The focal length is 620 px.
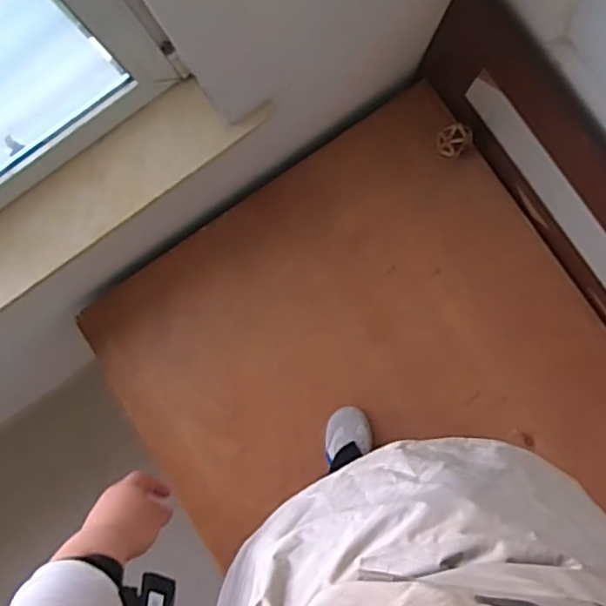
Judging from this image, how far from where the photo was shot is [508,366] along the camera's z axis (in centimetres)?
132.0

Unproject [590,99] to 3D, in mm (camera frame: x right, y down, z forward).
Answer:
(507, -358, 1094)

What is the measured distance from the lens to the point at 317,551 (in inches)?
17.92

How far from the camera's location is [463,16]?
3.964 feet

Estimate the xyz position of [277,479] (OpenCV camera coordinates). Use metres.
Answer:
(-0.056, 0.387, 1.363)

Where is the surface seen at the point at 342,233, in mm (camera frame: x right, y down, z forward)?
(91, -159, 1429)

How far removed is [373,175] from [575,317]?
53.4cm

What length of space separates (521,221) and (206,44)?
744 mm

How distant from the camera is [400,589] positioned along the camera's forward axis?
29.0 cm

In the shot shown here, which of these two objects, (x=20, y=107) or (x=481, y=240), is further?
(x=481, y=240)

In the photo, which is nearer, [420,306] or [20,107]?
[20,107]

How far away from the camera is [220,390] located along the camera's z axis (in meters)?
1.395

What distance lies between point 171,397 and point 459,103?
0.891m

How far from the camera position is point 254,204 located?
1469 millimetres

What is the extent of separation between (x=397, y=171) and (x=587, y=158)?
0.398 metres

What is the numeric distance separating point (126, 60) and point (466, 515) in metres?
0.914

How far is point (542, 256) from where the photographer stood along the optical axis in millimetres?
1311

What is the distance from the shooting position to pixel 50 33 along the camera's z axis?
47.43 inches

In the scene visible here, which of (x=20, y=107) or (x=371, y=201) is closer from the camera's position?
(x=20, y=107)

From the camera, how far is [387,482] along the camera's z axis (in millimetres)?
541

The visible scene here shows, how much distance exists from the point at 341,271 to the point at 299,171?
26.0 centimetres
